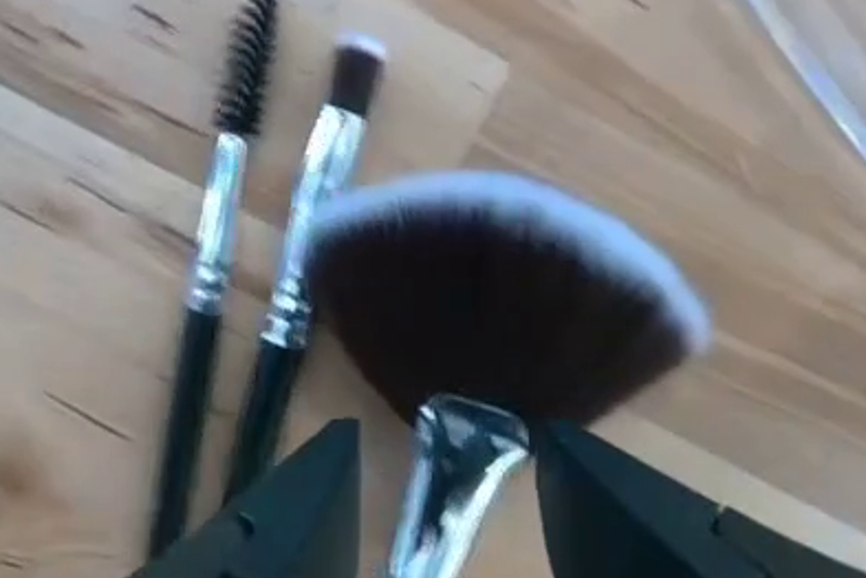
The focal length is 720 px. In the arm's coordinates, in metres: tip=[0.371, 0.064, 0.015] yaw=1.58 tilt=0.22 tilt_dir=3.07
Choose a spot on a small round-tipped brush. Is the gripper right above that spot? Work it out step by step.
Small round-tipped brush: at (316, 179)
Spot straight below the gripper: (451, 415)
Error right in the image: about -0.024 m
Error up in the image: about 0.041 m
Image right, in the arm's axes = (cos(yaw), sin(yaw)) = (cos(1.58), sin(1.58)) = (-0.009, 1.000)
Image up, in the arm's axes = (-sin(yaw), cos(yaw)) = (-1.000, -0.009)
Move = error right * image right + error up * image up = -0.024 * (-0.009, 1.000) + 0.041 * (-1.000, -0.009) = (-0.041, -0.024) m
New position = tip + move = (0.371, 0.064) + (-0.041, -0.024) = (0.330, 0.040) m
Length of the move = sqrt((-0.041)^2 + (-0.024)^2) = 0.048 m
Lined up (within 0.02 m)? 0.048 >= 0.02, so no
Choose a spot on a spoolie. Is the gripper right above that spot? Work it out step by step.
Spoolie: at (208, 281)
Spot straight below the gripper: (451, 415)
Error right in the image: about -0.043 m
Error up in the image: about 0.023 m
Image right, in the arm's axes = (cos(yaw), sin(yaw)) = (cos(1.58), sin(1.58)) = (-0.009, 1.000)
Image up, in the arm's axes = (-sin(yaw), cos(yaw)) = (-1.000, -0.009)
Move = error right * image right + error up * image up = -0.043 * (-0.009, 1.000) + 0.023 * (-1.000, -0.009) = (-0.023, -0.043) m
New position = tip + move = (0.371, 0.064) + (-0.023, -0.043) = (0.348, 0.021) m
Length of the move = sqrt((-0.023)^2 + (-0.043)^2) = 0.049 m
Lined up (within 0.02 m)? 0.049 >= 0.02, so no
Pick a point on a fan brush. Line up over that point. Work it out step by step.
Fan brush: at (494, 323)
Spot straight below the gripper: (451, 415)
Error right in the image: about 0.007 m
Error up in the image: about 0.017 m
Image right, in the arm's axes = (cos(yaw), sin(yaw)) = (cos(1.58), sin(1.58)) = (-0.009, 1.000)
Image up, in the arm's axes = (-sin(yaw), cos(yaw)) = (-1.000, -0.009)
Move = error right * image right + error up * image up = 0.007 * (-0.009, 1.000) + 0.017 * (-1.000, -0.009) = (-0.017, 0.007) m
New position = tip + move = (0.371, 0.064) + (-0.017, 0.007) = (0.354, 0.071) m
Length of the move = sqrt((-0.017)^2 + 0.007^2) = 0.018 m
Lined up to begin with (within 0.02 m)? 0.018 < 0.02, so yes
